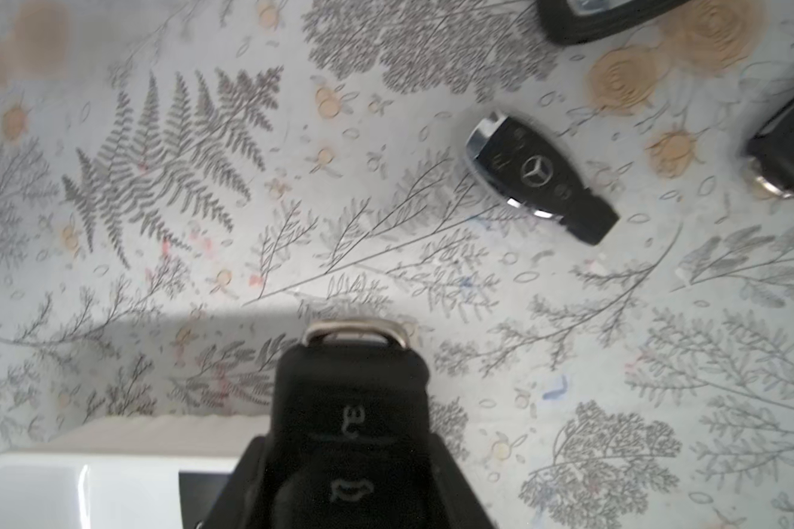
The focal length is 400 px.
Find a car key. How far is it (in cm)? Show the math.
Pixel: (519, 164)
Edge pixels: (476, 126), (602, 239)
Size in the image = sqrt((602 - 476)**2 + (239 - 126)**2) = 169 px
Actual size ~ 7.4 cm
Distance from the camera = focal length * actual size / size in the image = 400 * 7.4 / 169 = 17.5 cm
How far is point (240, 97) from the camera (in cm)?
22.9
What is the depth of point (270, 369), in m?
0.229
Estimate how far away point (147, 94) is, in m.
0.242
